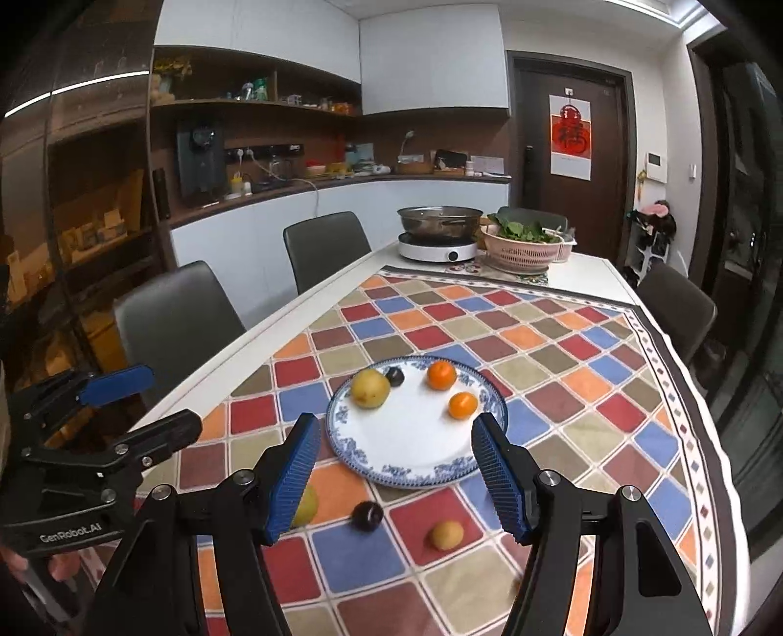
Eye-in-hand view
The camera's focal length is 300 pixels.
Prompt: Would the tan fruit at column 371, row 387 go between two walls 85 mm apart? (yes/no)
Response: yes

Prompt: Estimate the distance that separates the plate at column 406, row 442 and the orange at column 463, row 405. Answer in millimeters. Tell me briefly.
Response: Roughly 79 mm.

Prompt: From the camera, how far is the tan fruit at column 371, row 387 in millimeters? Tell me briefly.
Response: Roughly 352 mm from the viewpoint.

